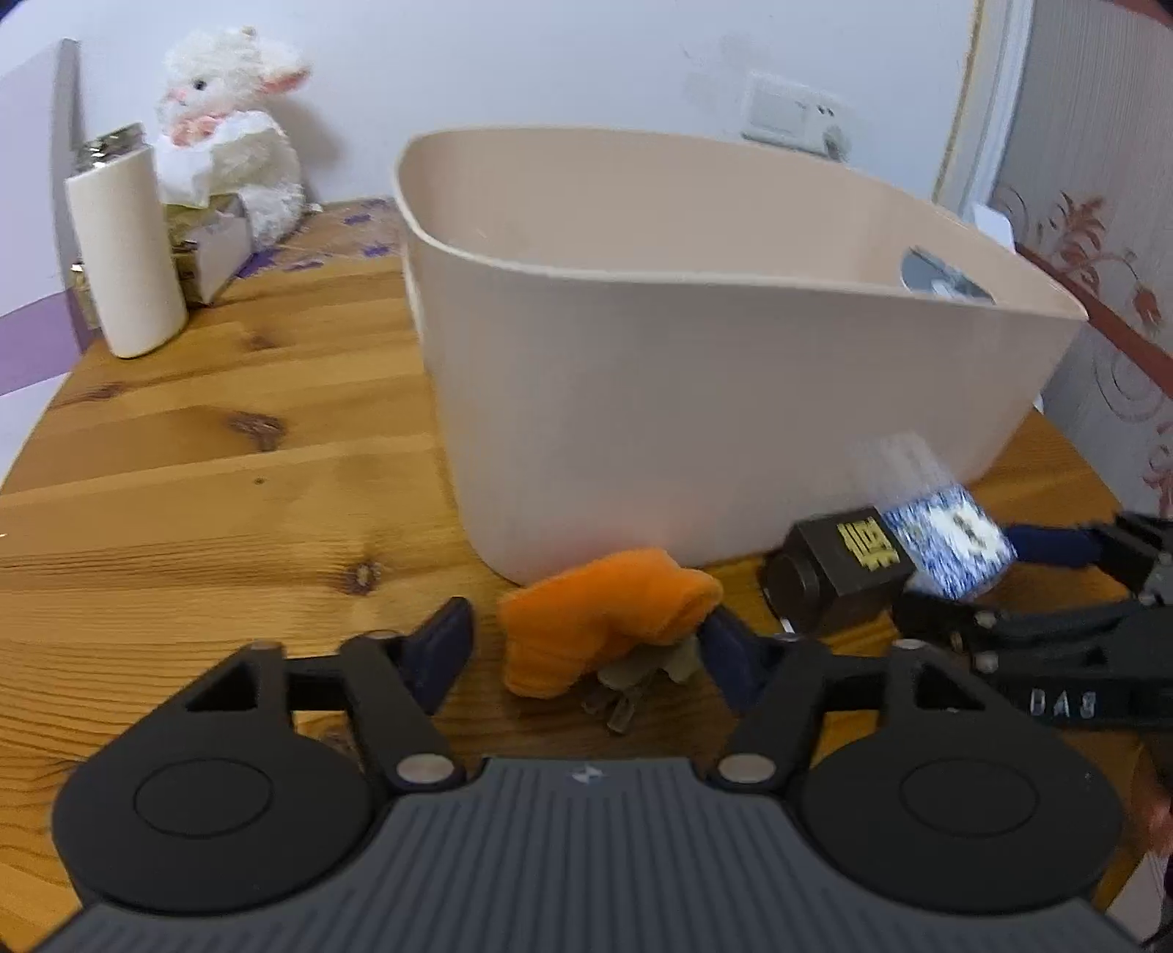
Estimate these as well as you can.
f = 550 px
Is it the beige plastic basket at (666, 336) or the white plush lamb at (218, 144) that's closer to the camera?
the beige plastic basket

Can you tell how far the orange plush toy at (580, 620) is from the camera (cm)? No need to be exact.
14 cm

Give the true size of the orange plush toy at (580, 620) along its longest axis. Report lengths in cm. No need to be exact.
6 cm

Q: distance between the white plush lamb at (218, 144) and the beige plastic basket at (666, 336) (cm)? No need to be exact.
45 cm

